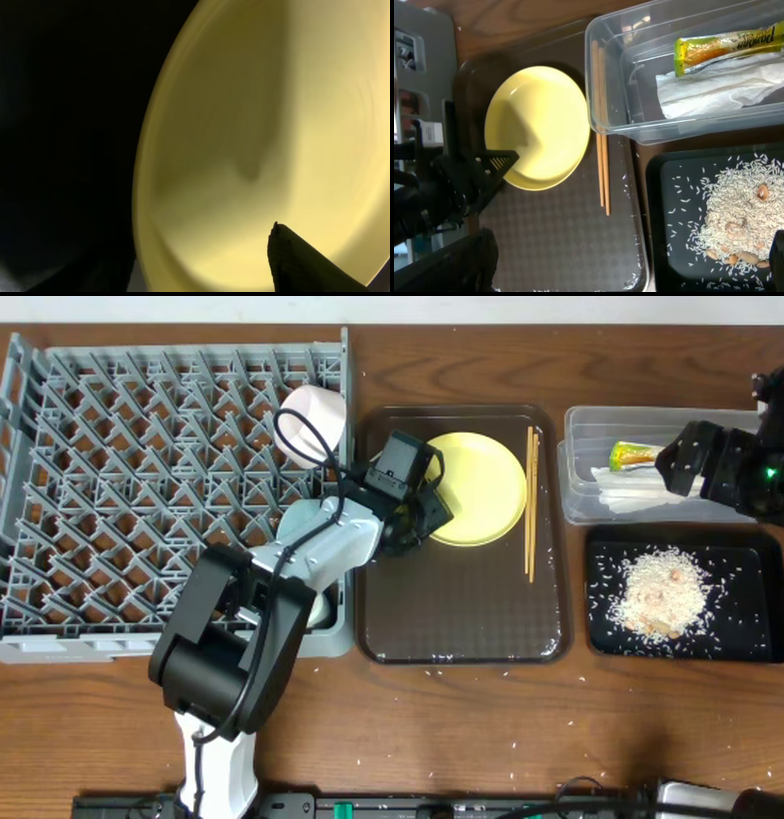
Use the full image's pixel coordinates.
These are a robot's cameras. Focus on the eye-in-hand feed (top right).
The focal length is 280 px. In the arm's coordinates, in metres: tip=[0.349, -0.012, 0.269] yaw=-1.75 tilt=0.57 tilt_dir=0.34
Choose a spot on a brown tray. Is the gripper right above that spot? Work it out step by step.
Brown tray: at (563, 247)
Where the gripper would land: (695, 192)
Gap right in the image ≈ -0.192 m
Gap up in the image ≈ -0.088 m
Image right, in the arm's axes = (cos(yaw), sin(yaw)) = (cos(-1.75), sin(-1.75)) = (-0.178, -0.984)
Image up, in the arm's axes = (-sin(yaw), cos(yaw)) = (0.984, -0.178)
Move = gap right * image right + gap up * image up = -0.192 * (-0.178, -0.984) + (-0.088) * (0.984, -0.178) = (-0.052, 0.205) m
Target = tip + move = (0.349, -0.012) + (-0.052, 0.205) = (0.297, 0.193) m
Distance to move = sqrt((-0.052)^2 + 0.205^2) = 0.211 m
Lined up (within 0.02 m)? 0.211 >= 0.02, so no
